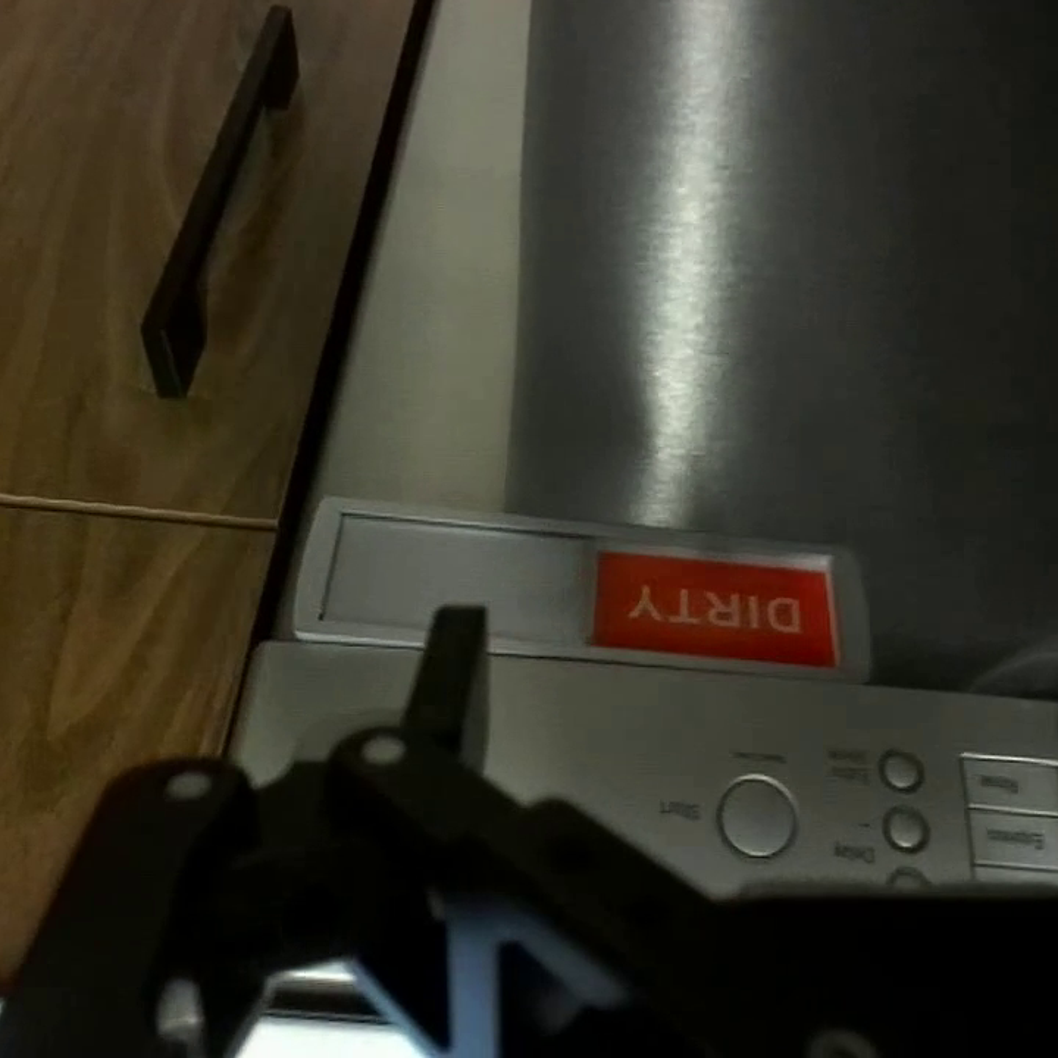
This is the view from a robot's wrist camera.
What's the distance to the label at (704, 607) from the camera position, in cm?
33.8 cm
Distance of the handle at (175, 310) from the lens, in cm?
38.0 cm
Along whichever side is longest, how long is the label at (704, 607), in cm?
7.4 cm
